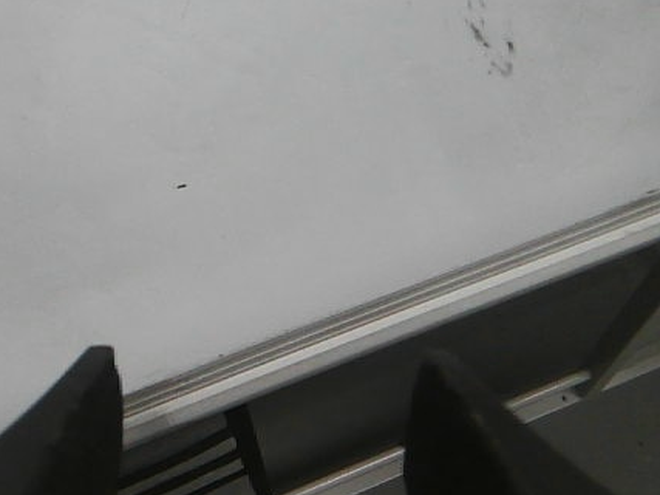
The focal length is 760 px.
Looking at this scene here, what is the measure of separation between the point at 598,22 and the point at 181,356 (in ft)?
0.611

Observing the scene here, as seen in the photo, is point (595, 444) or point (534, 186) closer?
point (534, 186)

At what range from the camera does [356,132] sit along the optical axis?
256 mm

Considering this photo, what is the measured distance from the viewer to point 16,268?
9.25 inches

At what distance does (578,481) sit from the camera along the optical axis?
3.29 inches

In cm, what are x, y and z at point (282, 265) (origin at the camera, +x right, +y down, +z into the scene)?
(-1.7, 0.6, 26.8)

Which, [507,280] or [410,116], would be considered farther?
[507,280]

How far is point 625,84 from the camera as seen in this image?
28.3 cm

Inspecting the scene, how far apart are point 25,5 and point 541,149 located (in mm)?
183

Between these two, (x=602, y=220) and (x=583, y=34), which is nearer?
(x=583, y=34)

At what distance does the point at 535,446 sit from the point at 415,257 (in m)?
0.196

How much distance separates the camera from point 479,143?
0.896ft

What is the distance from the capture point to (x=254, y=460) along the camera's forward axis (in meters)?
0.476

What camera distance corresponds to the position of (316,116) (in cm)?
24.8

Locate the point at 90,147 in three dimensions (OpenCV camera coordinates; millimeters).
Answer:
(-73, -30, 226)

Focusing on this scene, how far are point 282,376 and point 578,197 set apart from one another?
13.0 cm

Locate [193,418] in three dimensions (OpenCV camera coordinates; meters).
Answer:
(-0.049, 0.061, 0.275)

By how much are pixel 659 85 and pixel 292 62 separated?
0.461 ft

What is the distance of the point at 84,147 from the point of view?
0.225 metres

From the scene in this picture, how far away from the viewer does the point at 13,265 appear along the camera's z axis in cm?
23.4

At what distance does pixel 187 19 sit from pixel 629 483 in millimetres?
1060

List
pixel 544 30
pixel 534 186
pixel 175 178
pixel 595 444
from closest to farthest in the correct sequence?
pixel 175 178, pixel 544 30, pixel 534 186, pixel 595 444

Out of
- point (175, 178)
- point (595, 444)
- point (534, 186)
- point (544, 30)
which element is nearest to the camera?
point (175, 178)
